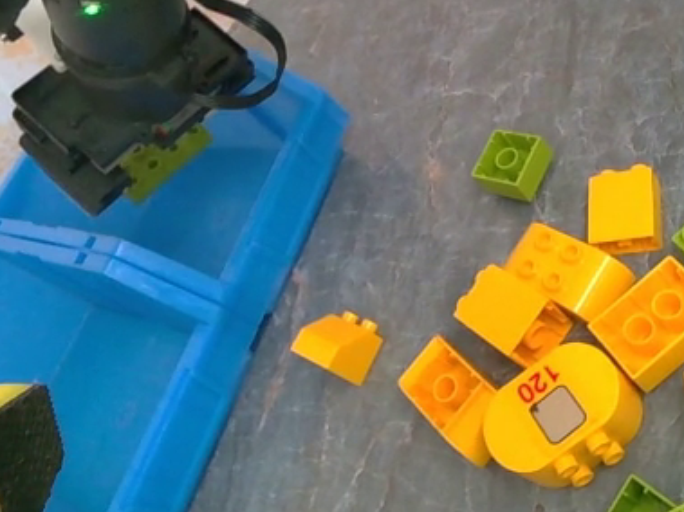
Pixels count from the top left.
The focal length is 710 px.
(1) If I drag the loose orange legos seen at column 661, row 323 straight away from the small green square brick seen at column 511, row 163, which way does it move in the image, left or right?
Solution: right
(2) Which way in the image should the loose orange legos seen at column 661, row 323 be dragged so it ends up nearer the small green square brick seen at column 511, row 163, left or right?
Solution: left
